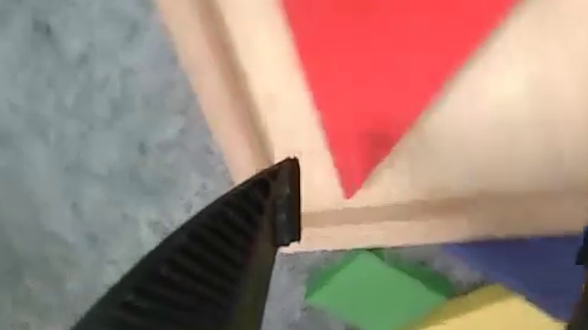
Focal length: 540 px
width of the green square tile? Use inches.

Approximately 1.5 inches.

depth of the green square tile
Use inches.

Estimated at 7.4 inches.

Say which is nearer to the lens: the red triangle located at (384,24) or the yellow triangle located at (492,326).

The red triangle is in front.

